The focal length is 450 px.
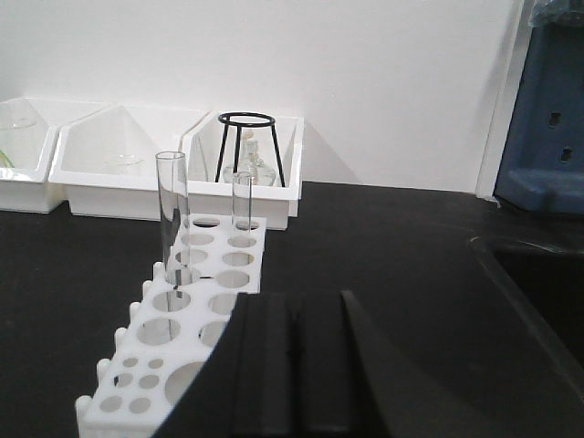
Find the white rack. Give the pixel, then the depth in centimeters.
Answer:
(205, 301), 27.8 centimeters

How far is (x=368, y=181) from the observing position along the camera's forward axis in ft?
2.612

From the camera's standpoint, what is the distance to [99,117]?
67.5cm

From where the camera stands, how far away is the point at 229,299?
28.9 cm

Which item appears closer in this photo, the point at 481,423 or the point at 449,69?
the point at 481,423

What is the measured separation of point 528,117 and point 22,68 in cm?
81.7

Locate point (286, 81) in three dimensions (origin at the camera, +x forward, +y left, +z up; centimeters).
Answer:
(73.9, 0.9, 20.0)

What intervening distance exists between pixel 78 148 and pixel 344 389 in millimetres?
617

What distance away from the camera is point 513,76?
717 millimetres

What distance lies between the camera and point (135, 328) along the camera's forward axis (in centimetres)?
25.1

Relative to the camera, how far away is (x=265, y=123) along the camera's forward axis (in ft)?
2.037

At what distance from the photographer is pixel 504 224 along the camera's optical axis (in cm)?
67.2

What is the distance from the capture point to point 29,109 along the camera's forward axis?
29.28 inches

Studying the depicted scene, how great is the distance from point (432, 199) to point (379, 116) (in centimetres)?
16.4

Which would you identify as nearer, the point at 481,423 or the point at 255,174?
the point at 481,423

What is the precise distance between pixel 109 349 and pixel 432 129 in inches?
23.58

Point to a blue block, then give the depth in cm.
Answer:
(547,119), 72.0 cm

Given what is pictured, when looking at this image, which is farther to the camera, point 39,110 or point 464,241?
point 39,110

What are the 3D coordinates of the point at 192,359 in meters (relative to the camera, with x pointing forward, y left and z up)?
(0.233, 0.051, -0.080)
